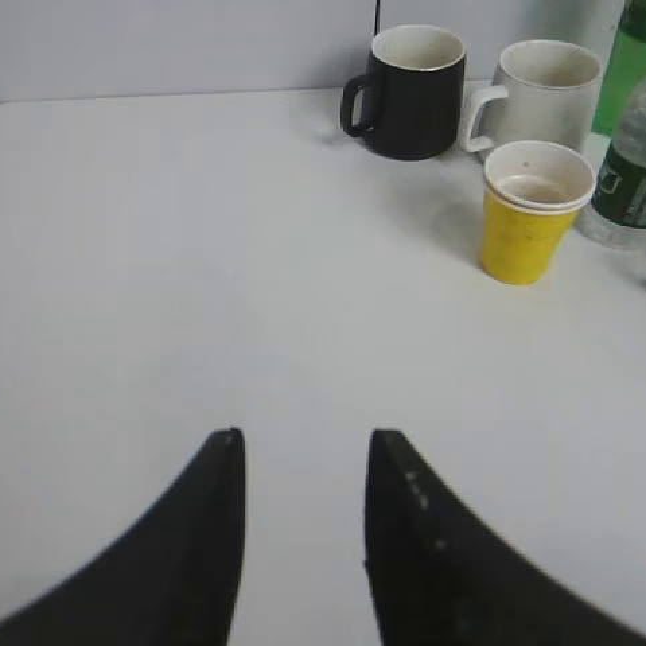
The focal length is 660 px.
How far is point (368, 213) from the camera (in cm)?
54.9
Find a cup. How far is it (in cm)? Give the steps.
Location: (539, 181)
Edges: (535, 280), (541, 141)
Apparent size = sqrt((541 - 535)^2 + (280 - 141)^2) = 139 px
True size ≈ 9.8 cm
Depth = focal length * true size / apparent size = 660 * 9.8 / 139 = 46.5 cm
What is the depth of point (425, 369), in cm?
43.7
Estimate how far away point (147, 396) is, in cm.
42.8
